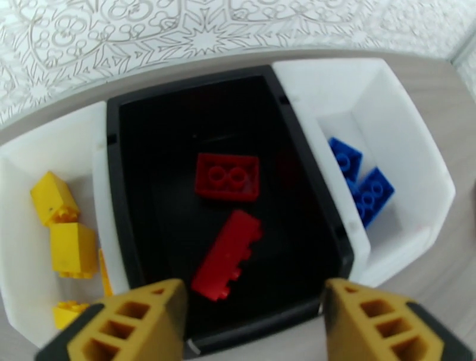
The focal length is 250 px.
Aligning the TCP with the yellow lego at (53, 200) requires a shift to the left.
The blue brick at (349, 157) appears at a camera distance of nineteen centimetres.
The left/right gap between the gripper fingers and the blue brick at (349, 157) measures eight centimetres to the right.
